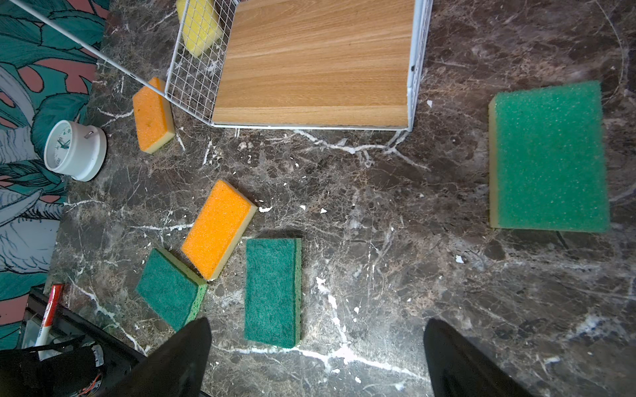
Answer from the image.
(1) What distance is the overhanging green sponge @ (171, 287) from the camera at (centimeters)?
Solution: Around 33.1 cm.
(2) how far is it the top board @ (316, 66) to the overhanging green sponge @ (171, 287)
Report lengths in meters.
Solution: Looks like 0.359 m.
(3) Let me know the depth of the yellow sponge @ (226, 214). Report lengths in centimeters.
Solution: Close to 31.0 cm.
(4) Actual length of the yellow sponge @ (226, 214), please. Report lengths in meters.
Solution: 0.118 m or so.
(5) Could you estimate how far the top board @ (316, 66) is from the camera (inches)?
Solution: About 11.6 in from the camera.
